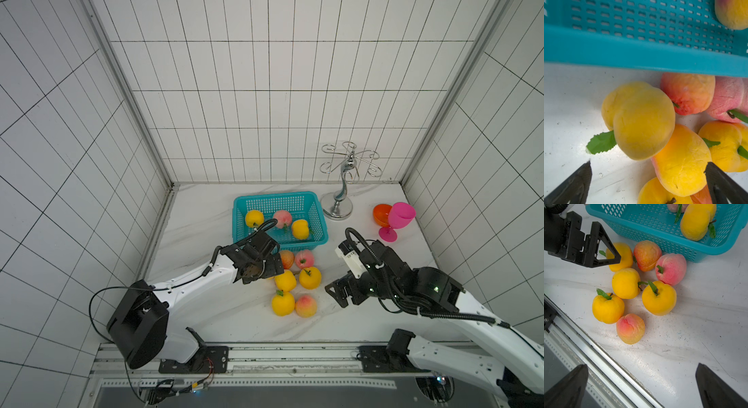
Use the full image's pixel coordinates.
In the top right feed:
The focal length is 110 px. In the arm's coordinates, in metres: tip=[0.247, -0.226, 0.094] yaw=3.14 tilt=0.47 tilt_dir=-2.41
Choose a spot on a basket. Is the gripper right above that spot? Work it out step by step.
Basket: at (600, 51)
Going straight down, the gripper lands at: (642, 163)
Error right in the image ≈ -0.029 m
Error up in the image ≈ 0.078 m
Image right, in the arm's axes = (cos(yaw), sin(yaw)) = (cos(3.14), sin(3.14)) = (-1.000, 0.002)
Image up, in the arm's axes = (-sin(yaw), cos(yaw)) = (-0.002, -1.000)
Move = error right × image right + error up × image up = -0.029 × (-1.000, 0.002) + 0.078 × (-0.002, -1.000) = (0.029, -0.078) m
New position = tip + move = (0.247, -0.226) + (0.029, -0.078) = (0.276, -0.304) m
Distance to move = √(0.029² + (-0.078)²) = 0.083 m
Lined up (within 0.02 m)? 0.083 ≥ 0.02, so no
